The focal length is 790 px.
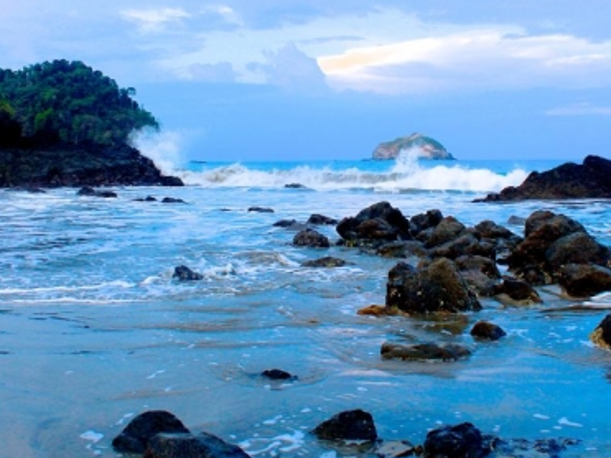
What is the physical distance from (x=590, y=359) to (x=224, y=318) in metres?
3.43

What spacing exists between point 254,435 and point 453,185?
35572 millimetres

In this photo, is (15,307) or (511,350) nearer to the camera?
(511,350)

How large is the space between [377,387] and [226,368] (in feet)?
3.88

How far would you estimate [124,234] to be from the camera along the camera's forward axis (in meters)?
15.6

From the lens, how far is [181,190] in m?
37.4

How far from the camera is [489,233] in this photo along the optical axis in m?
14.8

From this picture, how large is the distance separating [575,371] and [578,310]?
9.15 feet

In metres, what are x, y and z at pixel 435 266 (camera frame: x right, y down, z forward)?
(1.39, 0.40, 8.49)

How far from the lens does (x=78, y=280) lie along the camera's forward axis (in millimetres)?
10075

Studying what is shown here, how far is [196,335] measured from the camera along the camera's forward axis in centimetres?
702

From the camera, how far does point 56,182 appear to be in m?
36.4

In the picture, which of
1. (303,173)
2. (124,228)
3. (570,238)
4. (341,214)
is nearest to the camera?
(570,238)

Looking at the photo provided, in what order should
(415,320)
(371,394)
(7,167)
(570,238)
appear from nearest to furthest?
(371,394) < (415,320) < (570,238) < (7,167)

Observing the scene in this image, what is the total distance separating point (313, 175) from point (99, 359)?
4058 cm

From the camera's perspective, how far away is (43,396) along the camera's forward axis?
5.12 m

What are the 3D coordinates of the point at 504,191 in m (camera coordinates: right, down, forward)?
(6.86, -1.28, 27.14)

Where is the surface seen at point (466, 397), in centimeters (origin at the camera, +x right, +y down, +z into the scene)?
(103, 108, 512)

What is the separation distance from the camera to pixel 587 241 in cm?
1094

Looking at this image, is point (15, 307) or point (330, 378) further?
point (15, 307)

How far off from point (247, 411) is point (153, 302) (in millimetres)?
4032

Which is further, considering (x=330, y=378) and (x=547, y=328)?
(x=547, y=328)

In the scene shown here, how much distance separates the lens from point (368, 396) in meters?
5.17
